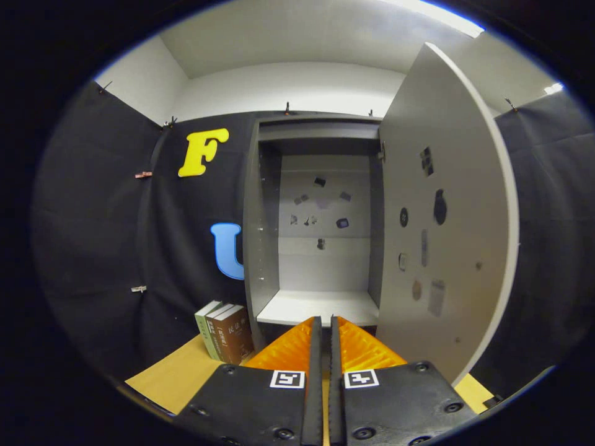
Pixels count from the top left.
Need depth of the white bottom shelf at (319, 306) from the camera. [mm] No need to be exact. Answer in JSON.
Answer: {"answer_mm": 586}
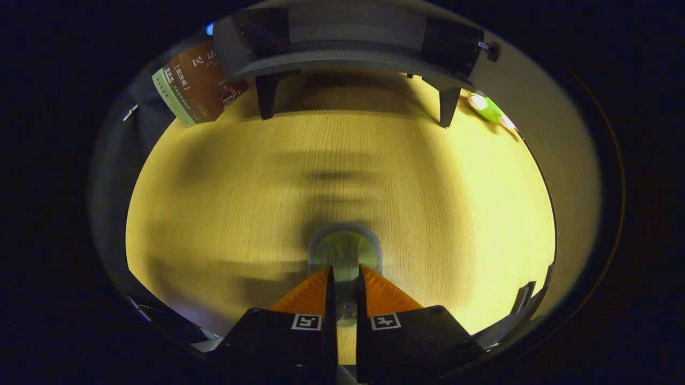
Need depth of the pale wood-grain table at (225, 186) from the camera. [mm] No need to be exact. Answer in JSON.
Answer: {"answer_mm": 205}
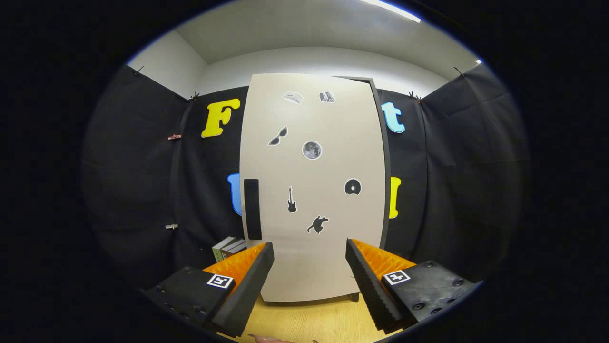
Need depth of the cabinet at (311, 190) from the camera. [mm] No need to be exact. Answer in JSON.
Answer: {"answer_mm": 386}
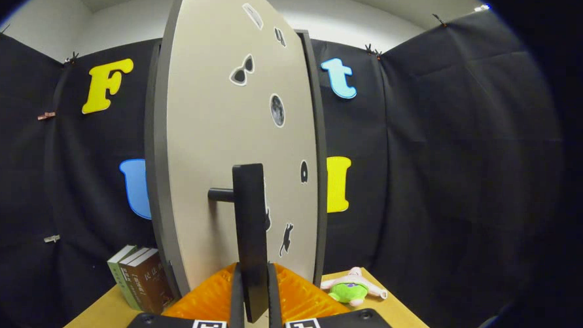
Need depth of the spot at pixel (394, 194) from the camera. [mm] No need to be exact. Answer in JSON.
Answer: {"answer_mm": 1146}
